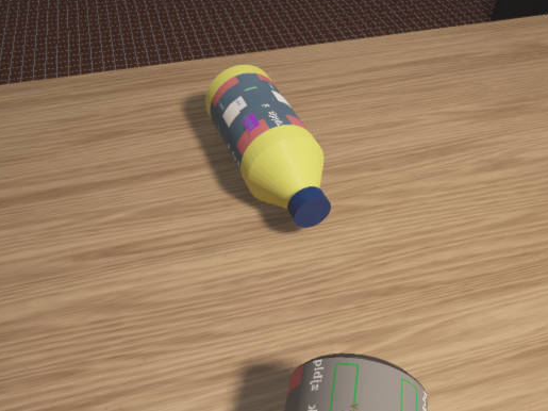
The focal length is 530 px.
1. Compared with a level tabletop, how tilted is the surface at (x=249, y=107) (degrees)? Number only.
21
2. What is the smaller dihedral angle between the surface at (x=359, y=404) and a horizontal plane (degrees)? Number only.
2
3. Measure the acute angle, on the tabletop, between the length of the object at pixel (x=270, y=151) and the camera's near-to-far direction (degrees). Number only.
23
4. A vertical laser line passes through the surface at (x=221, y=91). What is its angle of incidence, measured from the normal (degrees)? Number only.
44
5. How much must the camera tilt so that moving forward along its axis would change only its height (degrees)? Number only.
46
